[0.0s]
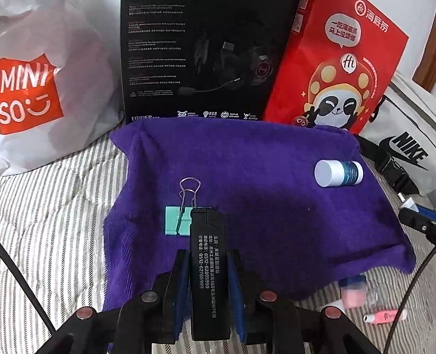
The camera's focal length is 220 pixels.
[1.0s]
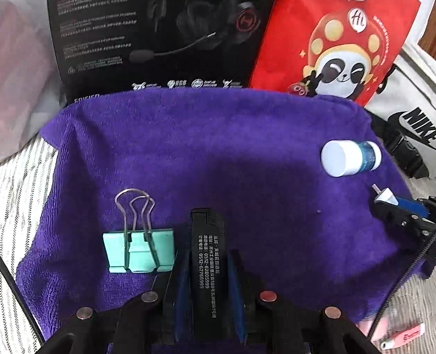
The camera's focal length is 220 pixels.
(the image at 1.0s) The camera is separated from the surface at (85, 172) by 5.1 inches.
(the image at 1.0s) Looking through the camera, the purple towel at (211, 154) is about 7.0 inches away.
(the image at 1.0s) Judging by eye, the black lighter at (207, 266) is 4.3 inches from the camera.
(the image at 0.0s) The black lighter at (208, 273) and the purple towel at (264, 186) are 6.2 inches apart.
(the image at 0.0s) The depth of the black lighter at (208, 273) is 4.1 inches.
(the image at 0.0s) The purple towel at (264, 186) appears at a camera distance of 9.7 inches.
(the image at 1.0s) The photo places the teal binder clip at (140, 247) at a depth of 4.3 inches.
